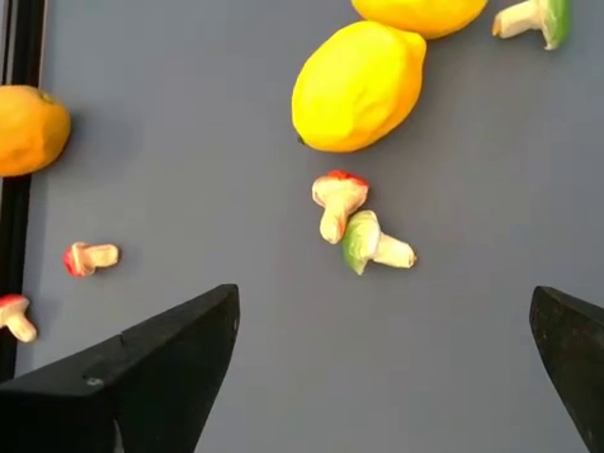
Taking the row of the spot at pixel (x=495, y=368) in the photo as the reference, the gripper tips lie above it.
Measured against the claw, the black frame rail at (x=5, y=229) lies left.
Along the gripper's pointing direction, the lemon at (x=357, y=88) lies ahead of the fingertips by 93 millimeters.
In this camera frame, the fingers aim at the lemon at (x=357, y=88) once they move up.
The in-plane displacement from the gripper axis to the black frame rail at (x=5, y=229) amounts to 287 millimeters to the left and 52 millimeters down.
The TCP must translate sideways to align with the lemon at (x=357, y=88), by 8 millimeters to the left.
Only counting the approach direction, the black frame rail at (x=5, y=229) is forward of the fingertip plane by 209 millimeters.
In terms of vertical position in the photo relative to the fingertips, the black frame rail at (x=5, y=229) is further up.
